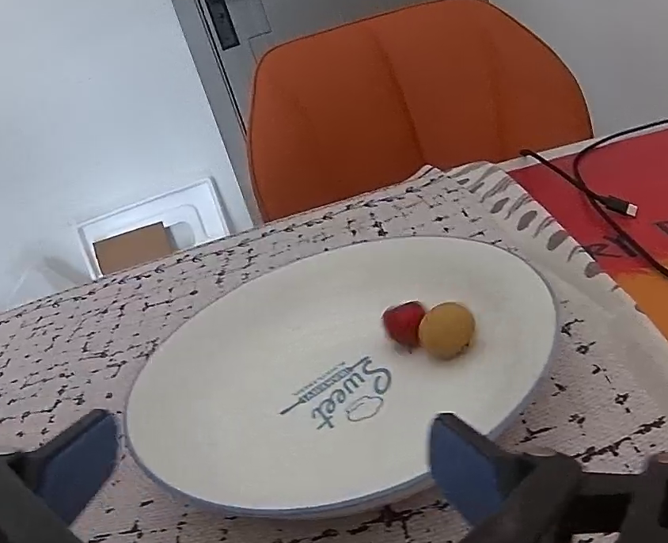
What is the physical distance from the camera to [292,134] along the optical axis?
2.383 feet

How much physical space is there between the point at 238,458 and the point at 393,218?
251mm

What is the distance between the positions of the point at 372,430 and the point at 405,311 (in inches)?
2.62

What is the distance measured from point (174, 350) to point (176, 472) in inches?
3.62

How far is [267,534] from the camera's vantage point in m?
0.218

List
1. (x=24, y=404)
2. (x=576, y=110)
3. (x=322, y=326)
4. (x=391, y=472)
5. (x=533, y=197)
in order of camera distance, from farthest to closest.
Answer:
(x=576, y=110)
(x=533, y=197)
(x=24, y=404)
(x=322, y=326)
(x=391, y=472)

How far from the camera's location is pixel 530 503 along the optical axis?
0.252 ft

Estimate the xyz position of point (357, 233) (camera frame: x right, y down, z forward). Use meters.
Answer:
(0.018, -0.029, 0.448)

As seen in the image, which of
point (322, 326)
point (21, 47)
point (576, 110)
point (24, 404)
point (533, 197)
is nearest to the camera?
point (322, 326)

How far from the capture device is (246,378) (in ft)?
1.007

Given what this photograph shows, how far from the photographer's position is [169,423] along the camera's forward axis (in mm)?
262

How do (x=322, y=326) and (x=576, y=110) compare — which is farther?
(x=576, y=110)

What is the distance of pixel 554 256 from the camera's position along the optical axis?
13.02 inches

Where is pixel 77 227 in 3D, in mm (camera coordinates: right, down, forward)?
(-794, -140, 1718)

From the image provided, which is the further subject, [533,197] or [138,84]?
[138,84]

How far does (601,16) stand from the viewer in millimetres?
1021

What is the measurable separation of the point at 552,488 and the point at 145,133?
171.7 centimetres

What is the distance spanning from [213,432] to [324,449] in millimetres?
59

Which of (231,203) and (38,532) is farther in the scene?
(231,203)

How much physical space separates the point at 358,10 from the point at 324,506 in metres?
1.602

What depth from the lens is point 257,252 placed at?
1.593ft

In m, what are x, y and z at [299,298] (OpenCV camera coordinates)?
(-0.019, 0.015, 0.333)

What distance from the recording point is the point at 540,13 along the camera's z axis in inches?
50.28
